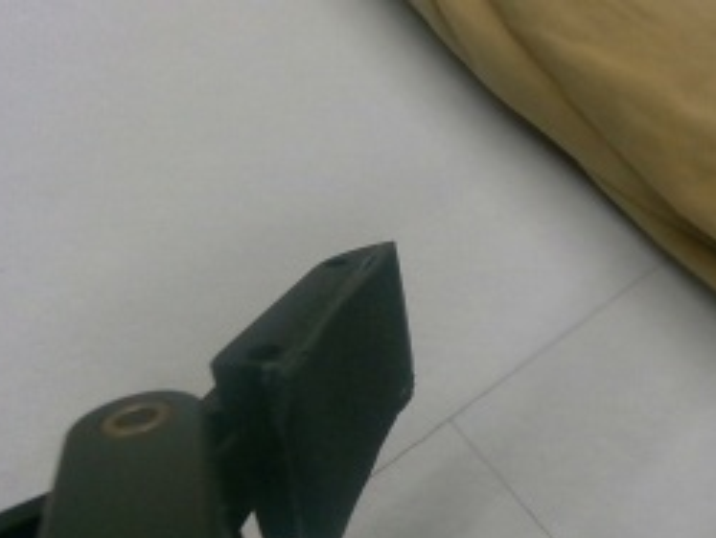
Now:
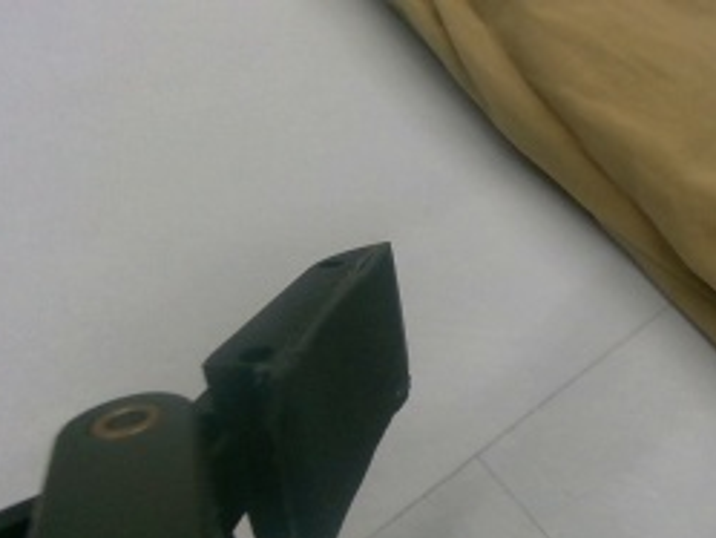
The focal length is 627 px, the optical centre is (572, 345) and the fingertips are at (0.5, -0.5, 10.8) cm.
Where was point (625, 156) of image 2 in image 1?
[610, 97]
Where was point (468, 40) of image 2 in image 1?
out of view
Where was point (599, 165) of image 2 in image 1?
[581, 111]
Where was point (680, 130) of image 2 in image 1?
[668, 70]
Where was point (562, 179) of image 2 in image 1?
[544, 126]
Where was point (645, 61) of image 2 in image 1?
[630, 5]
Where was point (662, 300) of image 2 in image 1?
[651, 250]
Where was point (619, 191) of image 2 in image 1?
[601, 138]
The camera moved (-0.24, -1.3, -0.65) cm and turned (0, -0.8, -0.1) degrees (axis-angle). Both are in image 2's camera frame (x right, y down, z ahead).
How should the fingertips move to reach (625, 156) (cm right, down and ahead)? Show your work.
In image 1: (610, 97)
Lens distortion: small
Corrected for the turn = (610, 97) rotated by (0, 0.8, 0.1) degrees = (619, 97)
Disparity in y = 97 - 156 = -59 px
Pixels from centre = 97 - 345 = -248 px
Depth = (focal length * move down - pixels from centre * move ahead) / disparity = (627 * (-1.3) - (-248) * (-0.65)) / (-59) = (-815.1 - 161.2) / (-59) = -976.3 / (-59) = 16.5 cm
Right of the camera = (x - centre x) * depth / focal length = (625 - 572) * 16.5 / 627 = 1.4 cm
Down from the camera = (y - centre y) * depth / focal length = (156 - 345) * 16.5 / 627 = -5.0 cm
From the fingertips = (right, down, depth) - fingertips = (1.4, -5.0, 16.5) - (0.5, -0.5, 10.8) = (0.9, -4.5, 5.7) cm
Between the fingers? no
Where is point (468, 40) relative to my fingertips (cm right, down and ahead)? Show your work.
In image 1: out of view, so can't triangulate
Depth ≈ 18.8 cm
Right of the camera = (x - centre x) * depth / focal length = (468 - 572) * 18.8 / 627 = -3.1 cm
Down from the camera = (y - centre y) * depth / focal length = (40 - 345) * 18.8 / 627 = -9.1 cm
From the fingertips = (right, down, depth) - fingertips = (-3.1, -9.1, 18.8) - (0.5, -0.5, 10.8) = (-3.6, -8.6, 8.0) cm
Between the fingers? no
